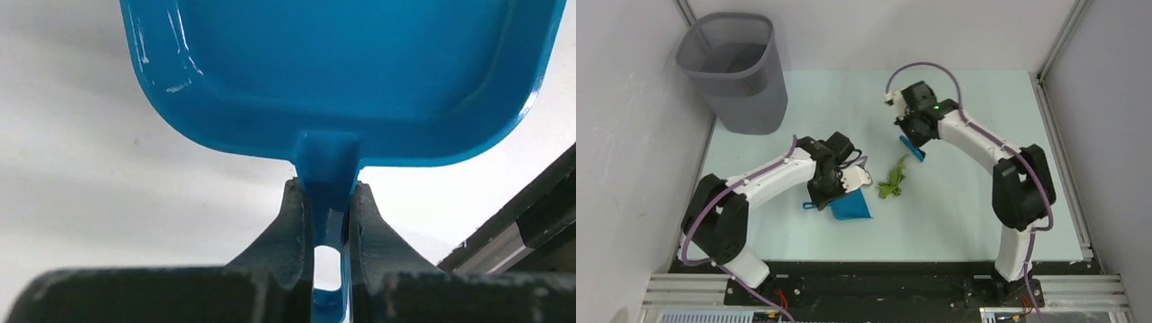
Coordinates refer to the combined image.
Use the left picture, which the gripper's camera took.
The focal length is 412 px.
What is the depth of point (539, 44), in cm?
11.3
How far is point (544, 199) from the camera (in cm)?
26.6
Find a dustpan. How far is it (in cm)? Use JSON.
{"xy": [347, 7], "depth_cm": 13.1}
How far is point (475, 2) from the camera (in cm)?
12.8
